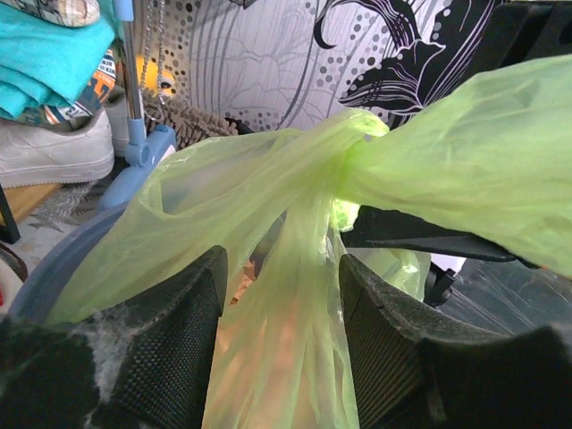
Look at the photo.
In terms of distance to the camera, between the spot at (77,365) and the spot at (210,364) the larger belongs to the spot at (210,364).
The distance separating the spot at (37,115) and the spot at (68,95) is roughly 0.048 m.
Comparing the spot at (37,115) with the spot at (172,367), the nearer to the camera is the spot at (172,367).
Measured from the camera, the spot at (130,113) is 0.522 m away.
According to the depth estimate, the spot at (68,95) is 0.367 m from the camera.
